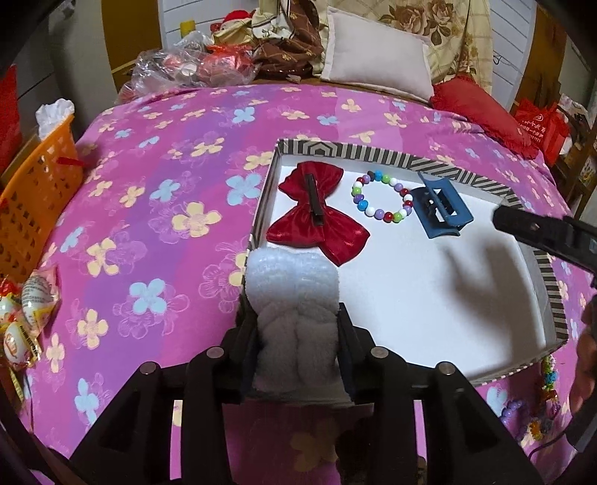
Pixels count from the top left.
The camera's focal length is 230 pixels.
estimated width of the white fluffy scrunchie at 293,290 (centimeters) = 4
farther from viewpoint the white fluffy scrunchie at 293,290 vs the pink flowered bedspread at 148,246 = pink flowered bedspread
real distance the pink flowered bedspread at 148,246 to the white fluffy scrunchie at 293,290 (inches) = 6
